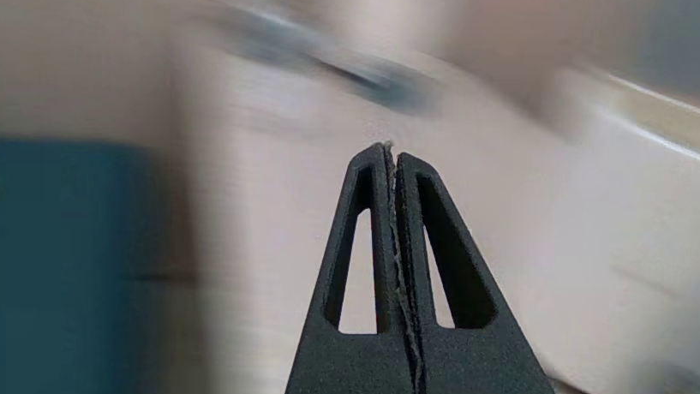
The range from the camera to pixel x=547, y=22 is 1.45m.
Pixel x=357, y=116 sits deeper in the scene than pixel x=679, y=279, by 0.57m.
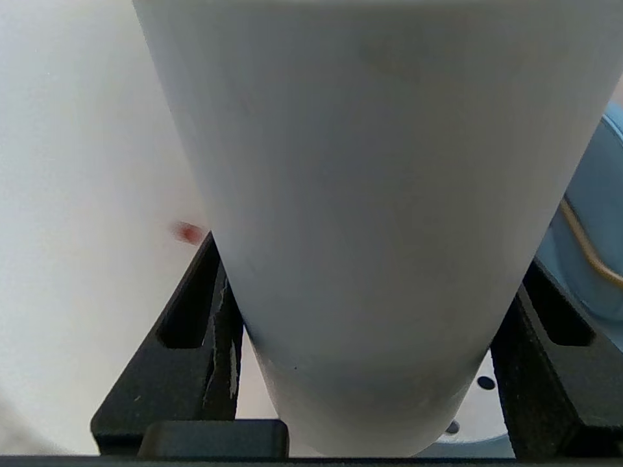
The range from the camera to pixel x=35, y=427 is 0.22m.
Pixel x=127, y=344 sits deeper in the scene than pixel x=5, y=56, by 0.06m.
